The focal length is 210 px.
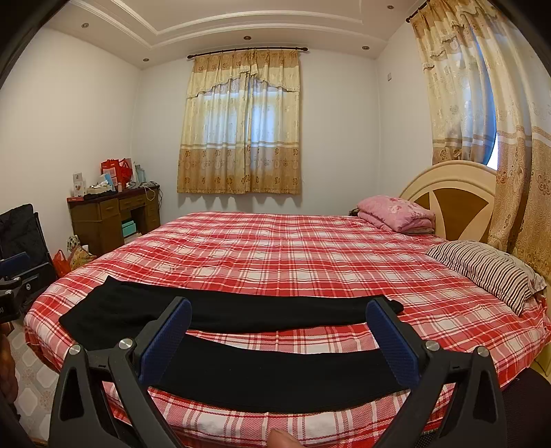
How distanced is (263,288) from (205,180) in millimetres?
2177

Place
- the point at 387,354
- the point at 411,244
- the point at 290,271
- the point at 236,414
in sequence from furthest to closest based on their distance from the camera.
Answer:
the point at 411,244
the point at 290,271
the point at 236,414
the point at 387,354

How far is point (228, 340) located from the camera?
0.40 m

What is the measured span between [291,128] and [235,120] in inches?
26.54

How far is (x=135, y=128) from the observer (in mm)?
2281

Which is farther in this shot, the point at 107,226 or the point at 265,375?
the point at 107,226

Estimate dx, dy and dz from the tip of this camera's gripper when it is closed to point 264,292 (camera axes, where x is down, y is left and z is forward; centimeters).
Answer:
(12.1, 3.5, 46.8)

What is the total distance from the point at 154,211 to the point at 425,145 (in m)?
3.07

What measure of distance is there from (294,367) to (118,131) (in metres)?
3.22

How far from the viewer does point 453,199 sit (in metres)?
1.05

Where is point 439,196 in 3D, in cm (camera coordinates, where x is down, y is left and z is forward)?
(-30.3, -120.1, 119.9)

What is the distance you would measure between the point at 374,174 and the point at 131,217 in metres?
3.08

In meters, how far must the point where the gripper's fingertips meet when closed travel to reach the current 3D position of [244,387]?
0.27

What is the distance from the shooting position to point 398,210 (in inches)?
49.90

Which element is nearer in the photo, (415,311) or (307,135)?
(415,311)

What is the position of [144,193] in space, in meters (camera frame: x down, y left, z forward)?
(-0.533, 1.594, 2.152)

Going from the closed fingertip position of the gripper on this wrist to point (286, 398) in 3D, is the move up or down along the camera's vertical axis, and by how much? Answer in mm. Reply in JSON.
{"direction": "down", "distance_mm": 218}

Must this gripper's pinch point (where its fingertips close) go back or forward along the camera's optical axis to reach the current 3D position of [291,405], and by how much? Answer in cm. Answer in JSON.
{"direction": "forward", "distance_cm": 12.3}

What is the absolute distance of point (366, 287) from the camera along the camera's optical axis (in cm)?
62.0

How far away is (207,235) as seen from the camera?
3.519ft

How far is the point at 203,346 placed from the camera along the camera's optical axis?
1.202ft

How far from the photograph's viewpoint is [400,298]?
54.5 centimetres

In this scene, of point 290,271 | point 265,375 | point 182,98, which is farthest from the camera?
point 182,98

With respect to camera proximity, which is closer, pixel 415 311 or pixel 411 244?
pixel 415 311

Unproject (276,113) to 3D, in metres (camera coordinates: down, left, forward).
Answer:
(-1.464, 0.009, 2.212)

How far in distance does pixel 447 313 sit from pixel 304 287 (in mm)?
439

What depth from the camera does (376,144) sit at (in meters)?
2.27
